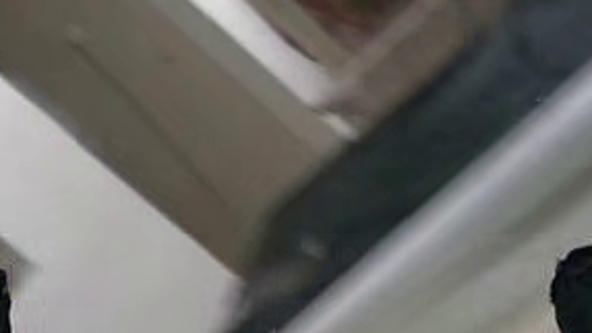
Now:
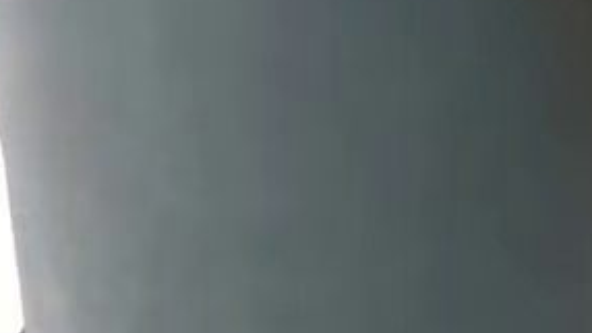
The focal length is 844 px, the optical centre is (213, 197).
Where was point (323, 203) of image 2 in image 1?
out of view
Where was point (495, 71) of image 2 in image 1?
out of view
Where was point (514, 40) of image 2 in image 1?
out of view
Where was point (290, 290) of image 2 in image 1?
out of view
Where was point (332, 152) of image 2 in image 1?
out of view
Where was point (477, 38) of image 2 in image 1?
out of view
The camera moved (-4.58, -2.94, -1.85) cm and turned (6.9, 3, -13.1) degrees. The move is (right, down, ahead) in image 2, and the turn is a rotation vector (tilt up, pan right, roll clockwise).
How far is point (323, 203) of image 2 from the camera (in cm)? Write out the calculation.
In image 1: out of view, so can't triangulate
Estimated depth ~ 5.1 cm
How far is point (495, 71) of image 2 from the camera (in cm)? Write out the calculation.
In image 1: out of view, so can't triangulate
Estimated depth ~ 4.7 cm
